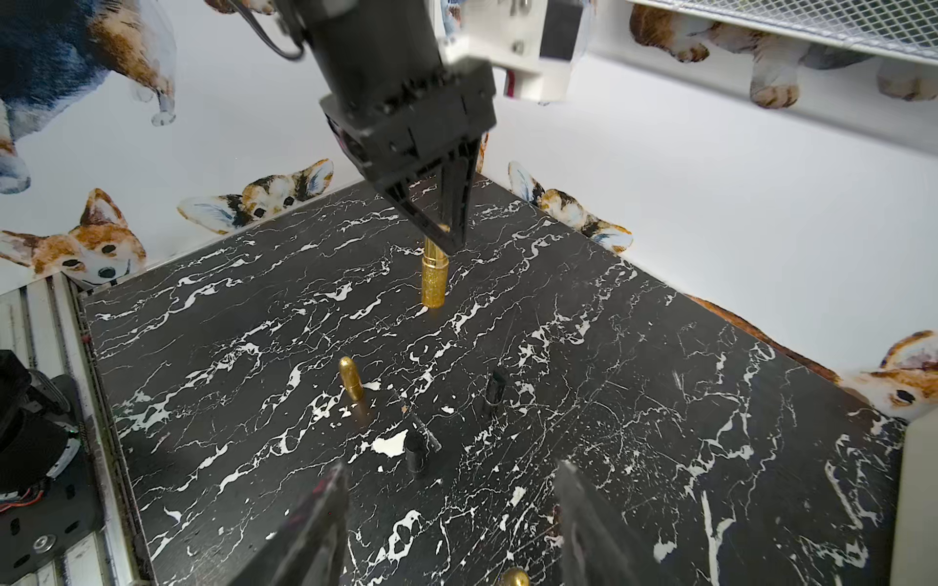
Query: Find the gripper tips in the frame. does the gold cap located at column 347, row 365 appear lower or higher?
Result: higher
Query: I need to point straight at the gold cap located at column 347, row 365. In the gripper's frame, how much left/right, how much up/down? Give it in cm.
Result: left by 11.7, then down by 12.9
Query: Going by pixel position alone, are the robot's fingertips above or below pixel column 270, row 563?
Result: above
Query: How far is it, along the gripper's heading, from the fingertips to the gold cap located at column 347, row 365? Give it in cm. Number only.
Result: 21.9
